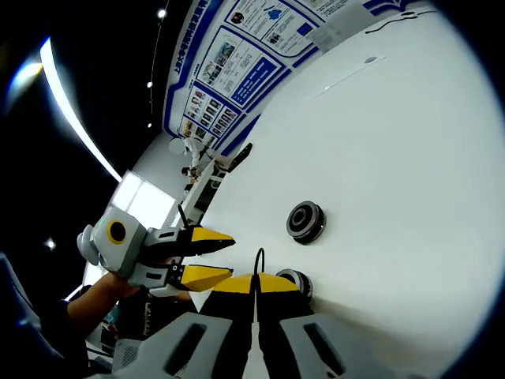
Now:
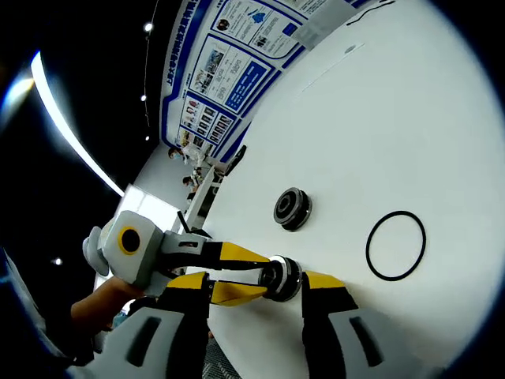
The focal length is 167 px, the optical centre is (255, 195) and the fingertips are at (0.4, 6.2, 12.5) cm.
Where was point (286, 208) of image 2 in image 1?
[302, 222]
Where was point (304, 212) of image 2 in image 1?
[319, 227]
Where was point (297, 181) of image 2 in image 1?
[311, 193]
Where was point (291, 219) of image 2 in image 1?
[306, 234]
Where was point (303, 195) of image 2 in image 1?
[319, 210]
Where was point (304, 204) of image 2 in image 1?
[320, 219]
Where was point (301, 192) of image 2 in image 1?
[316, 207]
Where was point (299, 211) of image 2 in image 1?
[315, 226]
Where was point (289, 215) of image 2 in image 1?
[304, 230]
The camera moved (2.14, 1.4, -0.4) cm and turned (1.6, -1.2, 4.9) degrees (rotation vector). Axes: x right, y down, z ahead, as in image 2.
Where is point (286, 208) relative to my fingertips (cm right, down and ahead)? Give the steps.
Match in image 1: (302, 222)
Lens distortion: small
Corrected for the turn = (302, 222) rotated by (-1.6, 1.2, -4.9) degrees = (308, 223)
Parallax in x = 308 − 286 = 22 px
Pixels from centre = 308 − 255 = 53 px
Depth = (focal length × move right − pixels from centre × move ahead) / parallax = (167 × 2.14 − 53 × (-0.4)) / 22 = (357.38 − (-21.2)) / 22 = 378.58 / 22 = 17.2 cm
Right of the camera = (x − centre x) × depth / focal length = (286 − 255) × 17.2 / 167 = 3.2 cm
Down from the camera = (y − centre y) × depth / focal length = (208 − 195) × 17.2 / 167 = 1.3 cm
From the fingertips = (right, down, depth) − fingertips = (3.2, 1.3, 17.2) − (0.4, 6.2, 12.5) = (2.8, -4.9, 4.7) cm
Would the fingertips close on that exact spot? no
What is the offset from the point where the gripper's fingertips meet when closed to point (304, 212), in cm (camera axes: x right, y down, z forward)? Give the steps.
Match in image 1: (319, 227)
Lens distortion: too large to triangulate
Depth by eye ≈ 15.7 cm
Right of the camera ≈ 4.8 cm
Down from the camera ≈ 1.7 cm
From the fingertips = (right, down, depth) − fingertips = (4.8, 1.7, 15.7) − (0.4, 6.2, 12.5) = (4.4, -4.5, 3.2) cm
Would the fingertips close on that exact spot? no
